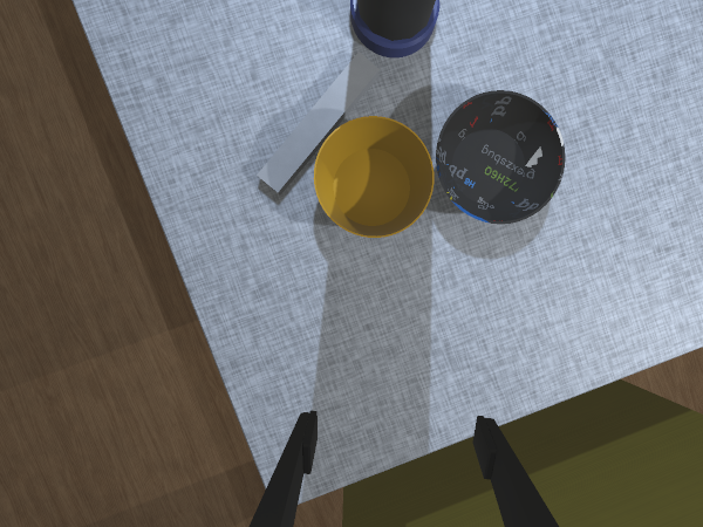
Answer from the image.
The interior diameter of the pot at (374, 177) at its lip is 10.9 cm.
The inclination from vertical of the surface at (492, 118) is 40 degrees.
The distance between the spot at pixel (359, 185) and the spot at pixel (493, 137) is 15.1 cm.
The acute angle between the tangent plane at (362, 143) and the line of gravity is 21 degrees.
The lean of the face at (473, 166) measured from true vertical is 90 degrees.
